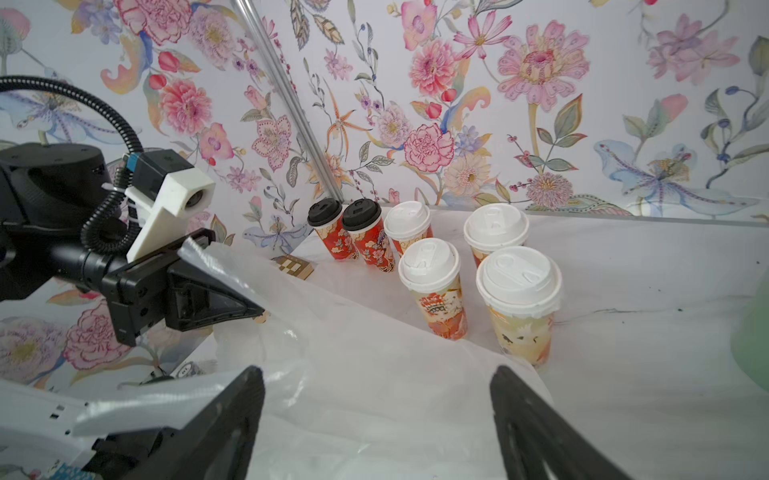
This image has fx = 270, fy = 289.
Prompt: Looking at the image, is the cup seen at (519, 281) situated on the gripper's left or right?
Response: Right

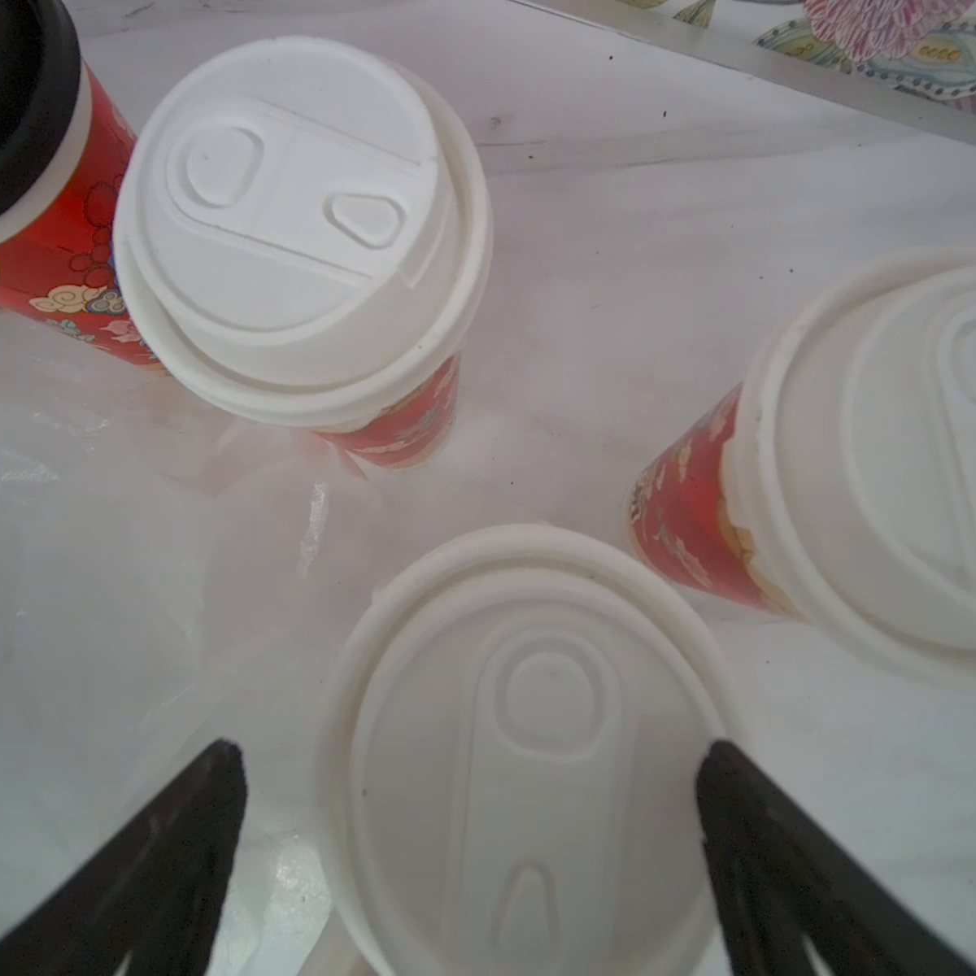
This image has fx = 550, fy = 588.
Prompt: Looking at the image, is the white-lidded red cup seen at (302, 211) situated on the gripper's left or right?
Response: Left

